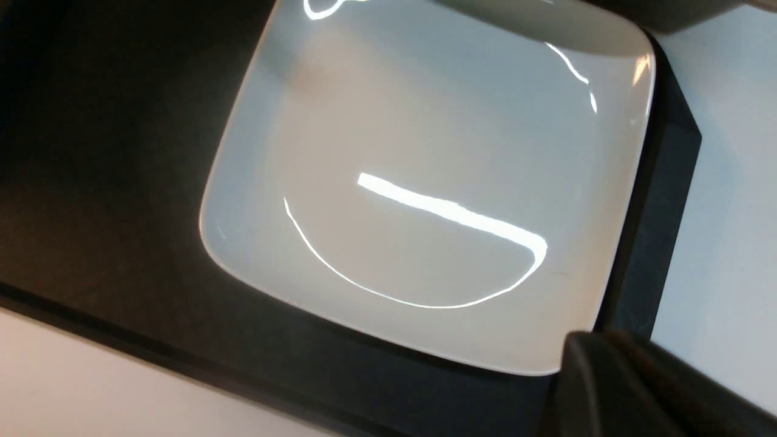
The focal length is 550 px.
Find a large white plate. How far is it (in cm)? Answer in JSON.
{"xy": [422, 181], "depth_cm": 34.5}
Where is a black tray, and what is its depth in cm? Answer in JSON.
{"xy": [114, 116], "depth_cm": 34.1}
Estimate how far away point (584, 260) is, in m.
0.339
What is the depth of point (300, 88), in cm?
35.1
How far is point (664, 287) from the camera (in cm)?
34.7
